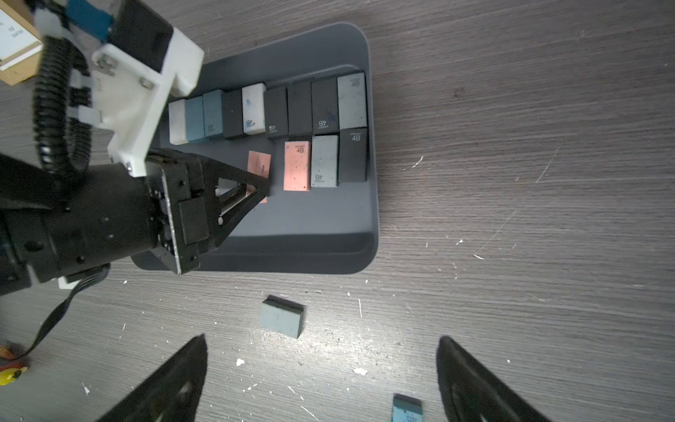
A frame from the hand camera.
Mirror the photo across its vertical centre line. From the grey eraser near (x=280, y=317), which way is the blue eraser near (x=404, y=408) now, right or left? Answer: Left.
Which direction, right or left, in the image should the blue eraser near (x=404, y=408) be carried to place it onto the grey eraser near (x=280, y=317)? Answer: Left.
